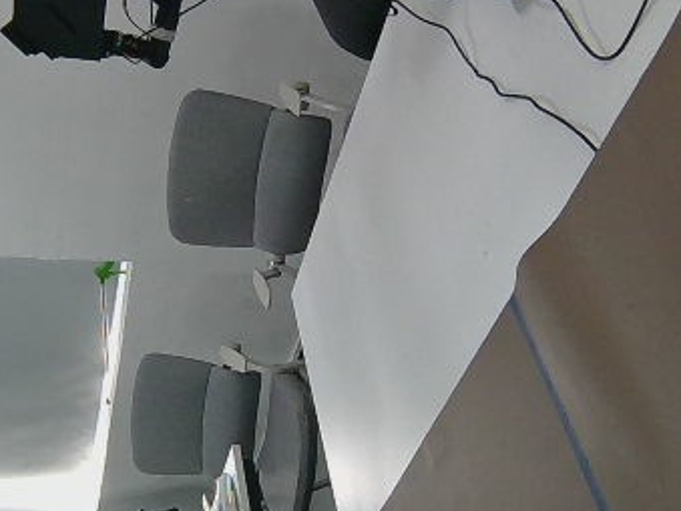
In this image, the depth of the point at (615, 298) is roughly 697 millimeters.
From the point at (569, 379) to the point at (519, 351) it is 77 millimeters.
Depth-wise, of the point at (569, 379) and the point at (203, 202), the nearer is the point at (569, 379).
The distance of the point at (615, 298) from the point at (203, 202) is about 1957 millimeters.
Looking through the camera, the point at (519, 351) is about 819 millimeters away.
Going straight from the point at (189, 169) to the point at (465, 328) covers 1513 millimeters.
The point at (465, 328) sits 1143 millimeters from the camera.
